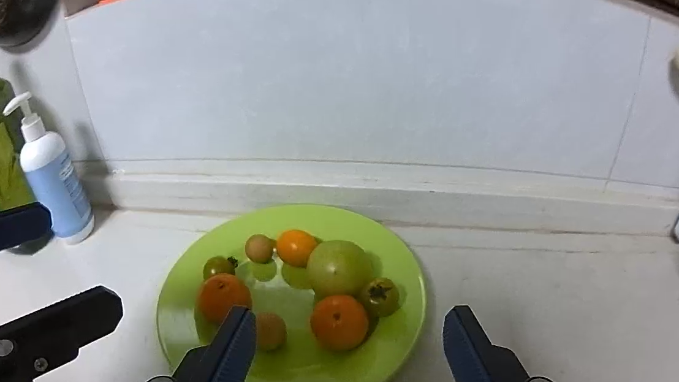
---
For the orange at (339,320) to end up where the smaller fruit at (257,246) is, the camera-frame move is 0.073 metres to the left, 0.042 metres up and 0.077 metres forward.
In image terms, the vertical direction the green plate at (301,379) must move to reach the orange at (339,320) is up.
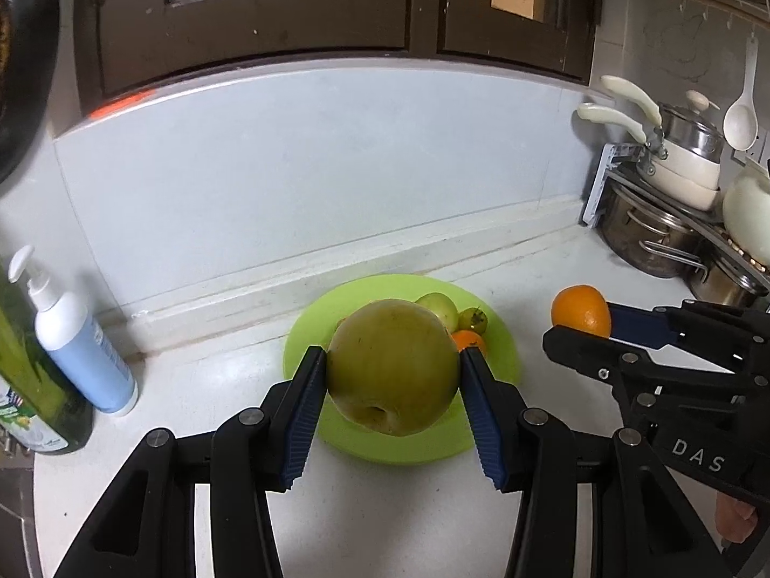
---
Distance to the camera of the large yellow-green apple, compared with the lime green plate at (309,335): closer.
